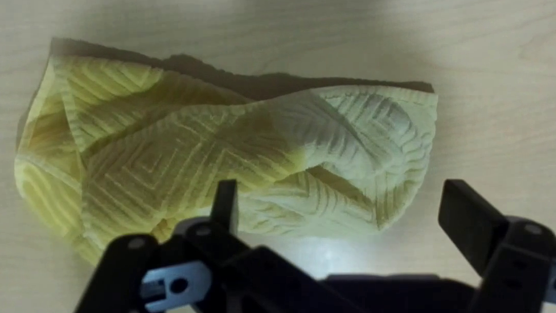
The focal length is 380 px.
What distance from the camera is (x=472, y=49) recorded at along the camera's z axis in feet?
1.09

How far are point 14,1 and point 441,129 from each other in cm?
38.1

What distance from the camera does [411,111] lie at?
0.33 m

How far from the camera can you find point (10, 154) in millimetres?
334

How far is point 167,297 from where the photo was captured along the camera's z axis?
0.373 feet

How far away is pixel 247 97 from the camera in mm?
326

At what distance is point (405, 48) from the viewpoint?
0.33m

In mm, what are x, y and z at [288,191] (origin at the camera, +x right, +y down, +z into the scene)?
(8, 27, 291)

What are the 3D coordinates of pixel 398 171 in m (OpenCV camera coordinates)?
(0.106, 0.014, 0.335)

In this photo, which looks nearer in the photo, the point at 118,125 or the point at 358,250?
the point at 118,125

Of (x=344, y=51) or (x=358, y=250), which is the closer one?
(x=344, y=51)

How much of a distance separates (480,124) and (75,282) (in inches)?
16.53

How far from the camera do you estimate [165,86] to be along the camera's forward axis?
31.5 cm

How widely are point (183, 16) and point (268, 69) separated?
83 mm

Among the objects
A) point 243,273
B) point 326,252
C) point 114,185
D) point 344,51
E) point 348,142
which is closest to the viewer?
point 243,273

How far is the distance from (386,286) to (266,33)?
0.871 ft

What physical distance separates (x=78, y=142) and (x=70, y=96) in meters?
0.04

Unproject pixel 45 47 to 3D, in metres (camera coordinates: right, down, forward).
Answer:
(-0.194, -0.091, 0.311)

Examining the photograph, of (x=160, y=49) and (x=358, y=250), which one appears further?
(x=358, y=250)

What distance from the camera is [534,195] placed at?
1.236 feet

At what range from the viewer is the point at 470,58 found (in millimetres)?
335

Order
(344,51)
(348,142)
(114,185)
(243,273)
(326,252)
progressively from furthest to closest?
(326,252) > (344,51) > (348,142) > (114,185) > (243,273)

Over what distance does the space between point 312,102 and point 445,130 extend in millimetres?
134
